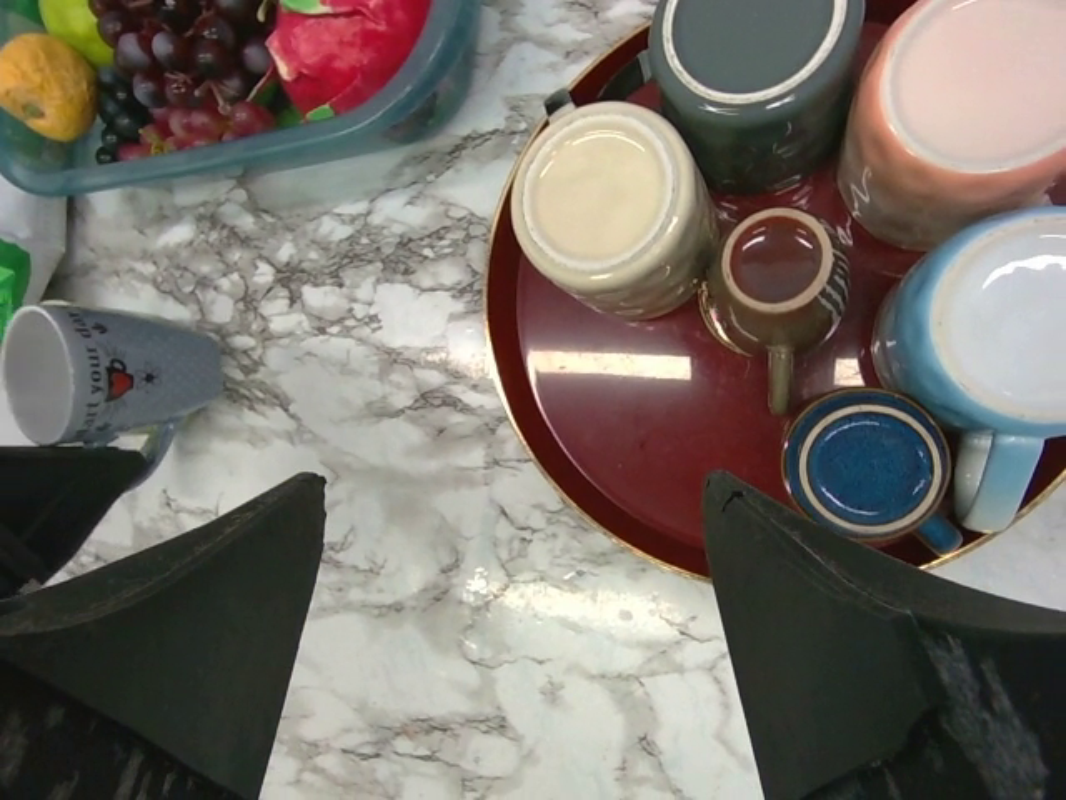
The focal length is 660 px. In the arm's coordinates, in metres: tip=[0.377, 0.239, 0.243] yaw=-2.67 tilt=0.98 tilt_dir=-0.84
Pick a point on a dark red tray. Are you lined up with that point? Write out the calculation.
Dark red tray: pixel (623, 409)
Spot straight below the gripper: (670, 460)
Gap right in the picture ≈ -0.026 m
Gap up in the picture ≈ 0.029 m
Picture right, in the arm's axes = (cos(yaw), sin(yaw)) = (cos(-2.67), sin(-2.67)) = (-0.891, -0.454)
Picture up, in the arm's axes = (-sin(yaw), cos(yaw)) = (0.454, -0.891)
Move = gap right × picture right + gap up × picture up = -0.026 × (-0.891, -0.454) + 0.029 × (0.454, -0.891) = (0.036, -0.014) m
Target = tip + move = (0.377, 0.239) + (0.036, -0.014) = (0.413, 0.225) m
Distance to move = √(0.036² + (-0.014)²) = 0.039 m
Lined up (within 0.02 m)? 0.039 ≥ 0.02, so no
